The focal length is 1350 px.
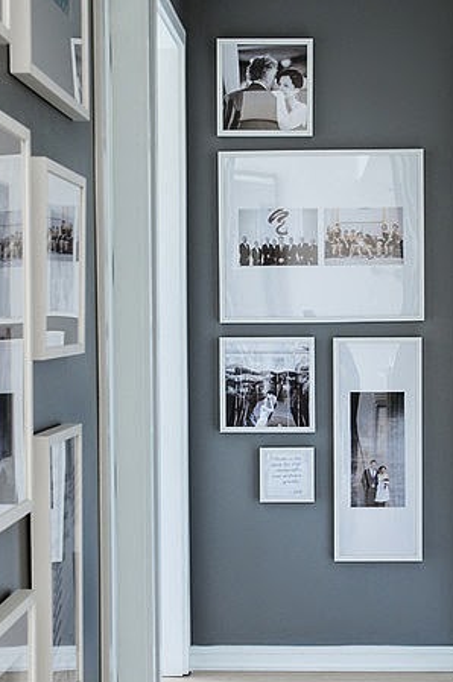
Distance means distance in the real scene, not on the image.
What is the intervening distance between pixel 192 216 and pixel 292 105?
0.56 meters

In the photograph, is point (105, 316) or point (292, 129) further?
point (292, 129)

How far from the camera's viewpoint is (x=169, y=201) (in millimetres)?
4977

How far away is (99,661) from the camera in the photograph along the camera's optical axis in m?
3.13

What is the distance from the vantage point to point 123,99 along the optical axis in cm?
388

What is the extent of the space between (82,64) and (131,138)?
1.06 metres

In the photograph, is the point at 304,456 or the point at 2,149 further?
the point at 304,456

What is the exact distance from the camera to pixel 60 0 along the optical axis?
8.38 ft

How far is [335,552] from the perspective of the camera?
5083 millimetres

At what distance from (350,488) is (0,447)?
315 centimetres

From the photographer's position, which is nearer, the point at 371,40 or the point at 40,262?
the point at 40,262

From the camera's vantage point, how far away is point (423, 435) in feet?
16.6

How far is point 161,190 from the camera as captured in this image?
4960 mm

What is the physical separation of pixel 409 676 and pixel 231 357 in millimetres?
1377

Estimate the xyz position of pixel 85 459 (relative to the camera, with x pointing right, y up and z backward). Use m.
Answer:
(-0.31, -0.26, -3.00)

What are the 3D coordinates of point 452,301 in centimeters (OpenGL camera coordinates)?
(85, 15, -506)

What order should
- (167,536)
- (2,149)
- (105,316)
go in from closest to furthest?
1. (2,149)
2. (105,316)
3. (167,536)

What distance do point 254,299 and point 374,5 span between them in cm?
119

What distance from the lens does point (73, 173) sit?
270 cm

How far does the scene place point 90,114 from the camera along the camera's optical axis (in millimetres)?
3051

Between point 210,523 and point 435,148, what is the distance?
1659 mm

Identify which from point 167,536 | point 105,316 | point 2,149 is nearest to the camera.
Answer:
point 2,149

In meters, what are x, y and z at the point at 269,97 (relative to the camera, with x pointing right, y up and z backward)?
(0.16, 0.91, -5.05)
